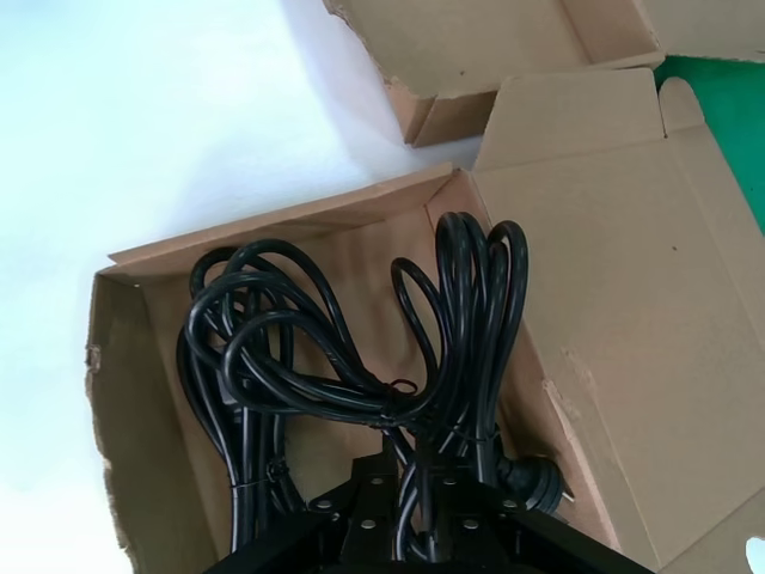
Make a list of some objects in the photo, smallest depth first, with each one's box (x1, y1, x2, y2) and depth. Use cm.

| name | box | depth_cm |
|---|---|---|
| brown cardboard box | [87, 69, 765, 574] | 26.9 |
| brown cardboard box | [325, 0, 765, 147] | 33.1 |

